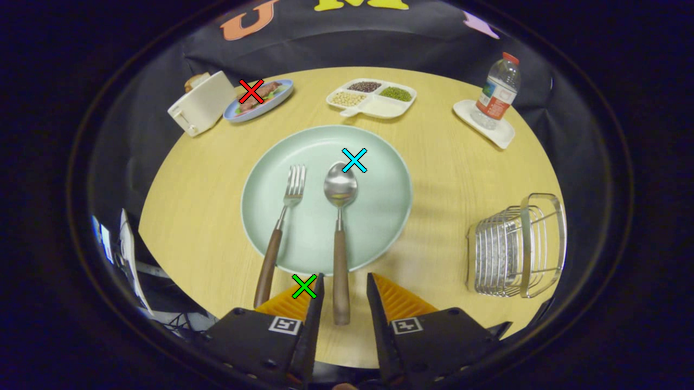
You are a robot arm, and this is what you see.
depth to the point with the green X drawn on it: 4.7 in
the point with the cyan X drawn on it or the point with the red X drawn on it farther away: the point with the red X drawn on it
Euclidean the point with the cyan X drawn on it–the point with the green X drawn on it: 7.3 in
